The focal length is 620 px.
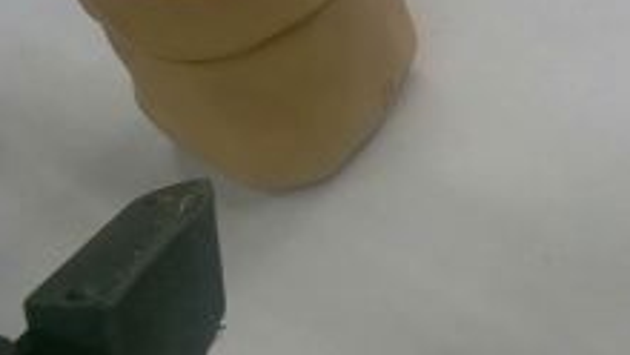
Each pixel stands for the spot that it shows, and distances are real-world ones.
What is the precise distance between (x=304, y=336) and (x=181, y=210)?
0.08 metres

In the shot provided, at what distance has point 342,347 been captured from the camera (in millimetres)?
158

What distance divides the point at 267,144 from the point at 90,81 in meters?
0.10

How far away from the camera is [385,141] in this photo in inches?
7.68

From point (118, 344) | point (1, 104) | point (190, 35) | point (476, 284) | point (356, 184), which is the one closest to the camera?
point (118, 344)

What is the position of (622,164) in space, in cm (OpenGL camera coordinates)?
(9.0, 0.4, -17.3)

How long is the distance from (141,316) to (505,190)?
0.12m

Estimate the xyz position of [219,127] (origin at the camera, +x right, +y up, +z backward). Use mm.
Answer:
(-24, 13, -166)

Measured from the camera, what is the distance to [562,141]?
7.16 inches

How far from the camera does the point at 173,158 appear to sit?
20.8 centimetres

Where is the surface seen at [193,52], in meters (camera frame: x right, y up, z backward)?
(-0.026, 0.027, -0.144)

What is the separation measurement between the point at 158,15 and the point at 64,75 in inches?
4.76

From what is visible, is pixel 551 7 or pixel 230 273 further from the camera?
pixel 551 7

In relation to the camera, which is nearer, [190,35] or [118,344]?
[118,344]

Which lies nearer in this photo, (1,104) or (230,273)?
(230,273)

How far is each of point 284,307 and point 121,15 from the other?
3.20 inches

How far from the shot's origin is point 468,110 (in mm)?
196

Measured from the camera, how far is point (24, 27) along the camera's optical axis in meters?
0.27

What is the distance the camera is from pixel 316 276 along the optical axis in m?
0.17

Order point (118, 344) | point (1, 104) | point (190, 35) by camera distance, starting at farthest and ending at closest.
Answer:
point (1, 104) > point (190, 35) > point (118, 344)

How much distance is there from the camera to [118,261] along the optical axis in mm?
80

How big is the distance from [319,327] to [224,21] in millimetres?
79

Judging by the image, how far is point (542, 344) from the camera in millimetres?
147
